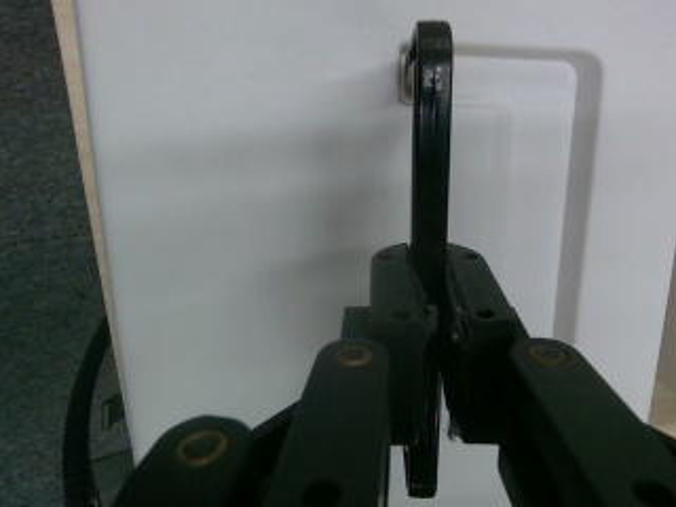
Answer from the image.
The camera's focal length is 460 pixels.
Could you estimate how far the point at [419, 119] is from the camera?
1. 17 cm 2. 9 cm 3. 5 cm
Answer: 2
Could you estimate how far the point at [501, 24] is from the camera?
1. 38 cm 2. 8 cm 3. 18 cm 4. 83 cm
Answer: 3
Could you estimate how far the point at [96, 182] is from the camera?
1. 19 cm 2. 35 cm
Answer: 1
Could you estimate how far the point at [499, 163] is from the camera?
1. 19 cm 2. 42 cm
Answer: 1
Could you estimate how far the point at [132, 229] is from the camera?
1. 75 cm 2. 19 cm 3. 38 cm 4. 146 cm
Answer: 2
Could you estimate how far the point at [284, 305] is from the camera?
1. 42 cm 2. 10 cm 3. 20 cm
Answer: 3
